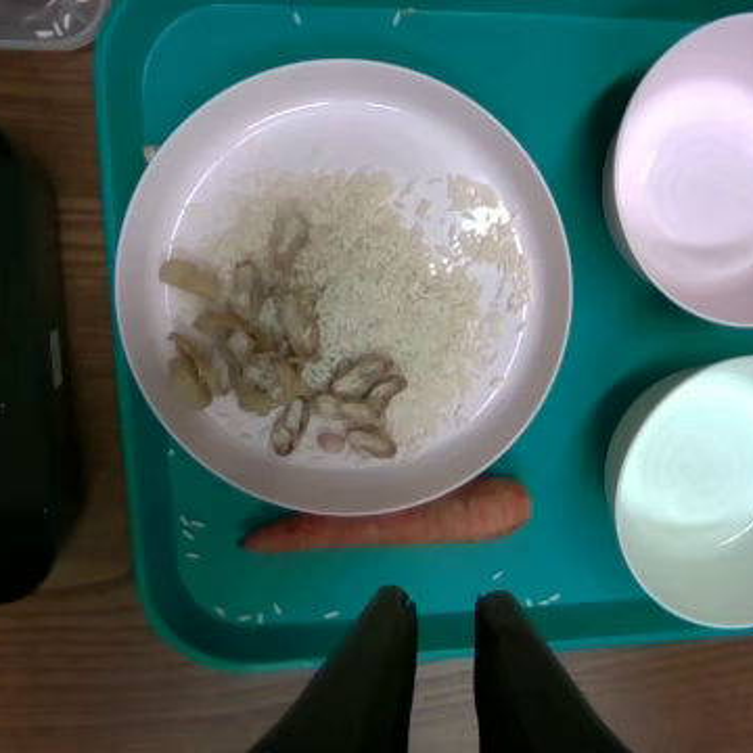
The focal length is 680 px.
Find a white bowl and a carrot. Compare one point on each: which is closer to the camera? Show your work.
White bowl: pixel (741, 473), depth ≈ 33.2 cm
Carrot: pixel (480, 513), depth ≈ 29.5 cm
Depths: 29.5 < 33.2
Closer to the camera: carrot
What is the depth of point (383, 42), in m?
0.28
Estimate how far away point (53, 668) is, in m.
0.31
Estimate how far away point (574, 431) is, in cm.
32.1
